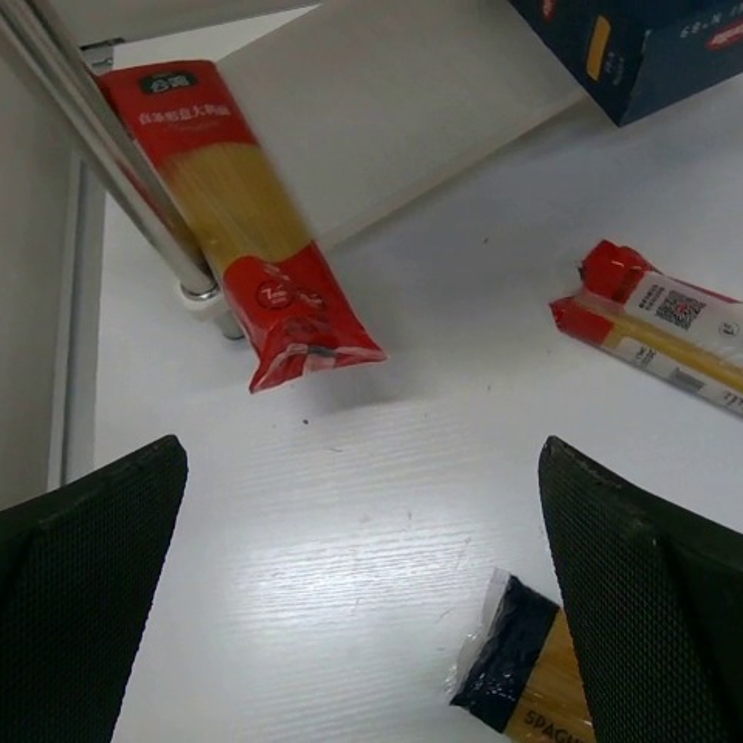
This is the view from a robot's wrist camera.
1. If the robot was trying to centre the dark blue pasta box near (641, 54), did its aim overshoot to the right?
no
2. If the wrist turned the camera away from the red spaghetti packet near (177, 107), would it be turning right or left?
right
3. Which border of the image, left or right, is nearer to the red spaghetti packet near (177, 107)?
left
